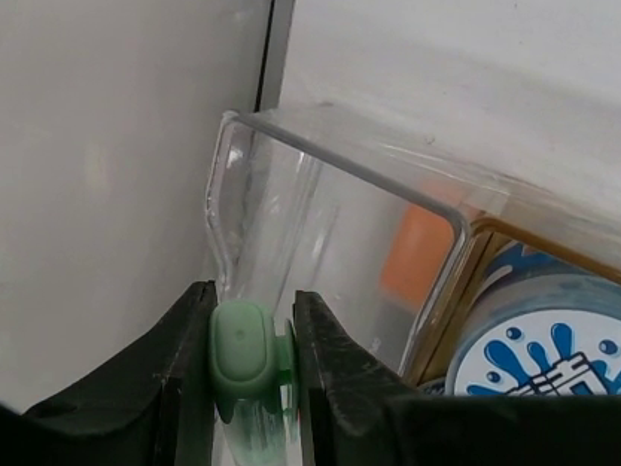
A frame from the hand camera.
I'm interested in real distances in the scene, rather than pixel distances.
measured distance the point at <49, 127> to the point at <435, 228>:
13.6 cm
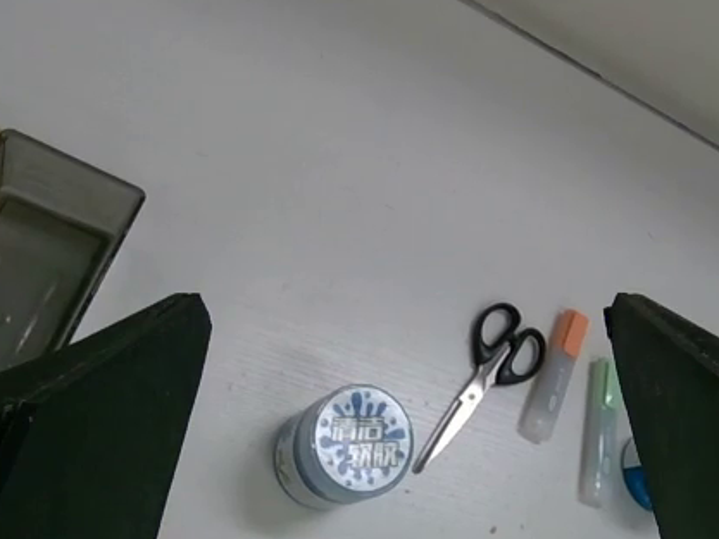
measured distance the point at <321, 321> to the point at <264, 69>:
21.2 cm
